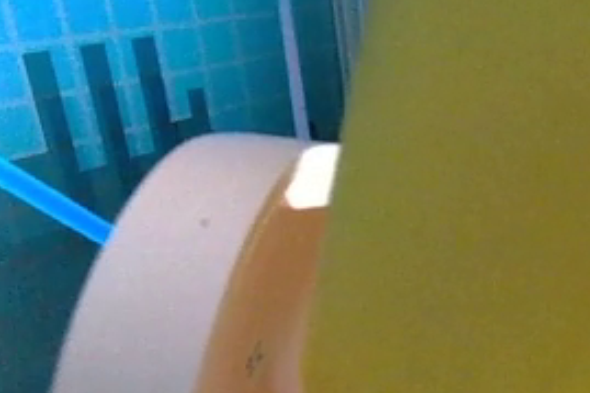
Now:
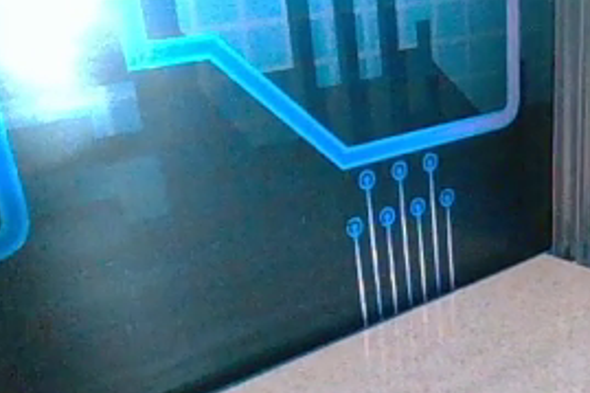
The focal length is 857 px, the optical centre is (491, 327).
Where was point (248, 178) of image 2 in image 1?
[6, 279]
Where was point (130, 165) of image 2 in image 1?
out of view
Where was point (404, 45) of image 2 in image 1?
[177, 116]
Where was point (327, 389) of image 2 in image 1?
out of view
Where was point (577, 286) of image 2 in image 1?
hidden
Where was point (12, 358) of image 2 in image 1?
out of view
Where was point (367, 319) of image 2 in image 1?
out of view
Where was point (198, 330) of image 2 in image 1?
out of view
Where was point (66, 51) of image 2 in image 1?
out of view
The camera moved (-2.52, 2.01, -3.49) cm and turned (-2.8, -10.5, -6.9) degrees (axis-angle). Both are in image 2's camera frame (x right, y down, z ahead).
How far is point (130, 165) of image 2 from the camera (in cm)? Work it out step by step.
Match in image 1: out of view, so can't triangulate
Depth ≈ 59.9 cm
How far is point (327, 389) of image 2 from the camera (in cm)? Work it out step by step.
Match in image 1: out of view, so can't triangulate
Depth ≈ 67.2 cm
